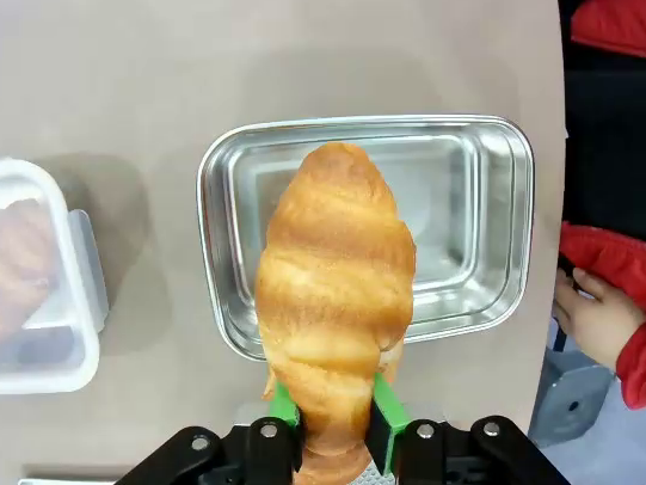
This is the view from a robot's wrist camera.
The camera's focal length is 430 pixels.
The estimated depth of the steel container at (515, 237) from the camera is 250 millimeters.
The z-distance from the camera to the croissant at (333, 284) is 116 millimeters.
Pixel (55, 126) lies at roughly 229 millimeters from the camera.
